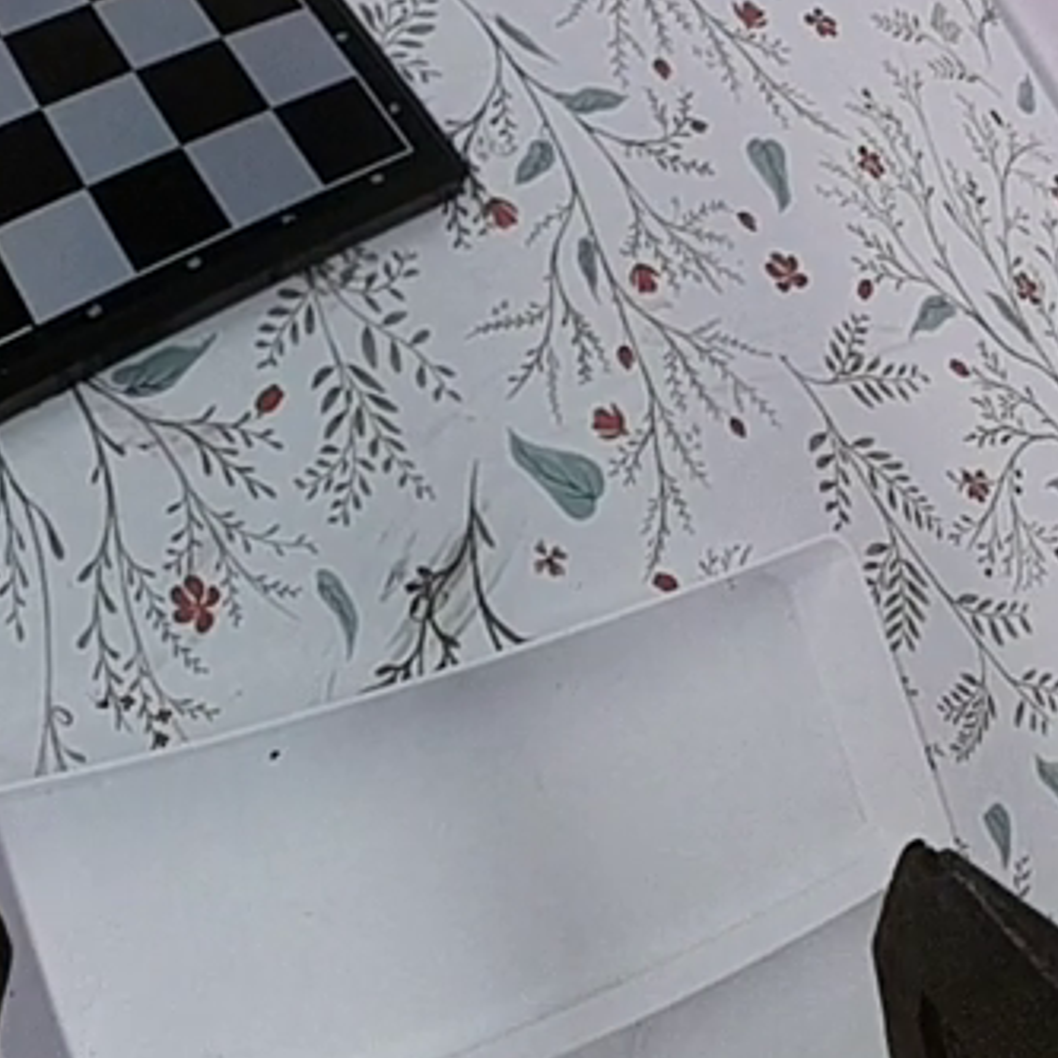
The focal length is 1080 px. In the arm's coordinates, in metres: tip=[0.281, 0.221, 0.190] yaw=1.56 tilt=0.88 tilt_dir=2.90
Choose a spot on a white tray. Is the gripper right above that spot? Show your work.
White tray: at (312, 929)
Where the gripper would land: (243, 866)
Offset right in the picture ≈ 0.017 m
Offset up in the picture ≈ -0.017 m
Picture right, in the arm's axes = (cos(yaw), sin(yaw)) = (cos(1.56), sin(1.56)) = (0.011, 1.000)
Picture up, in the arm's axes = (-sin(yaw), cos(yaw)) = (-1.000, 0.011)
Move = offset right × picture right + offset up × picture up = 0.017 × (0.011, 1.000) + (-0.017) × (-1.000, 0.011) = (0.017, 0.017) m
Target = tip + move = (0.281, 0.221) + (0.017, 0.017) = (0.298, 0.238) m
Length of the move = √(0.017² + 0.017²) = 0.024 m
Lined up (within 0.02 m)? 0.024 ≥ 0.02, so no
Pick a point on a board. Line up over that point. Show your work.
Board: at (4, 90)
Where the gripper would land: (243, 866)
Offset right in the picture ≈ -0.084 m
Offset up in the picture ≈ 0.213 m
Picture right, in the arm's axes = (cos(yaw), sin(yaw)) = (cos(1.56), sin(1.56)) = (0.011, 1.000)
Picture up, in the arm's axes = (-sin(yaw), cos(yaw)) = (-1.000, 0.011)
Move = offset right × picture right + offset up × picture up = -0.084 × (0.011, 1.000) + 0.213 × (-1.000, 0.011) = (-0.214, -0.082) m
Target = tip + move = (0.281, 0.221) + (-0.214, -0.082) = (0.067, 0.139) m
Length of the move = √((-0.214)² + (-0.082)²) = 0.229 m
Already lined up (within 0.02 m)? 0.229 ≥ 0.02, so no
